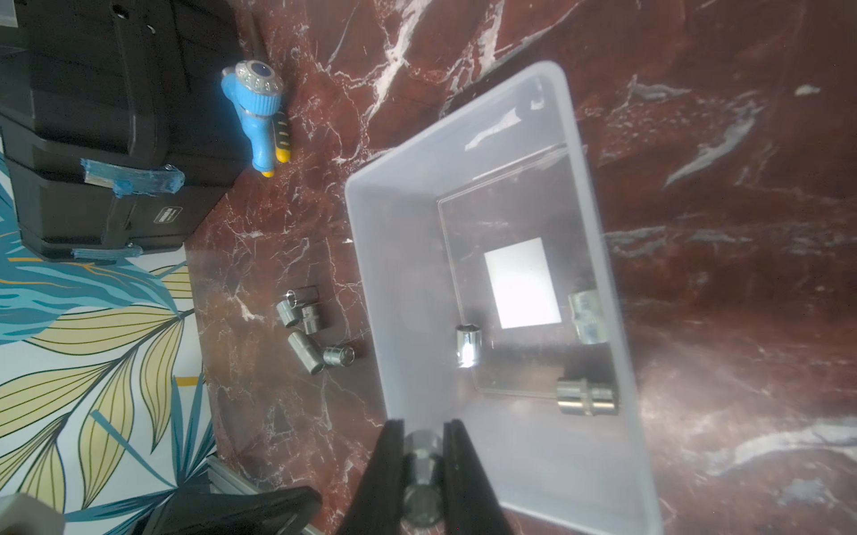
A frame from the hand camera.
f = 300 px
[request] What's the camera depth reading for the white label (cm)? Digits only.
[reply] 18
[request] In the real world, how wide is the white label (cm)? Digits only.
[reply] 3
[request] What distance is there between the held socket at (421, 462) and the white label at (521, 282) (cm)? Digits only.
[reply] 12
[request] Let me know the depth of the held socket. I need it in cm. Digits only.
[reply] 7
